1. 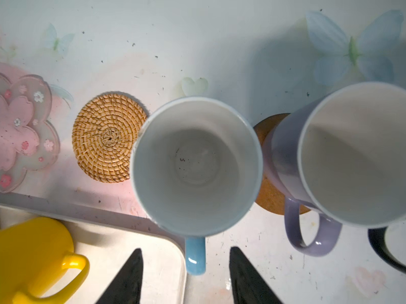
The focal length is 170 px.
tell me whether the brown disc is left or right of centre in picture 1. Right.
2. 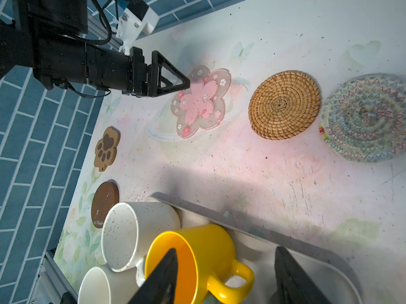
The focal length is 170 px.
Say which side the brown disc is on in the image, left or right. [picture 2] Left.
